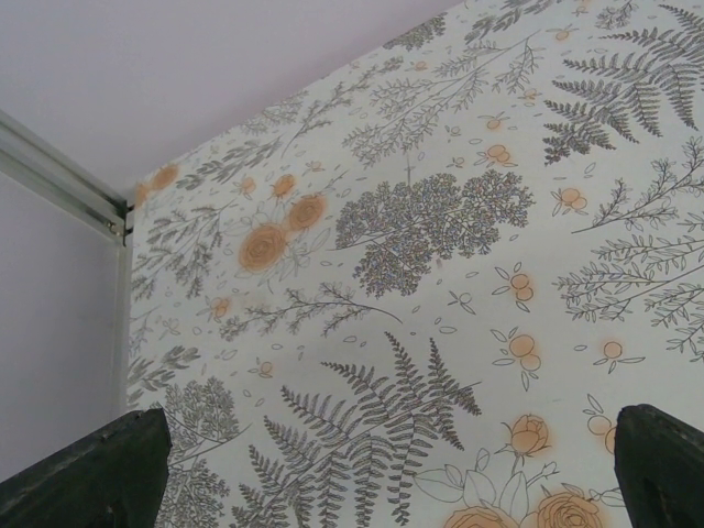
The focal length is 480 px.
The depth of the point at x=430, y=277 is 28 centimeters.
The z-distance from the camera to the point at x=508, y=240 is 27 centimeters.
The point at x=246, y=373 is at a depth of 31 centimeters.
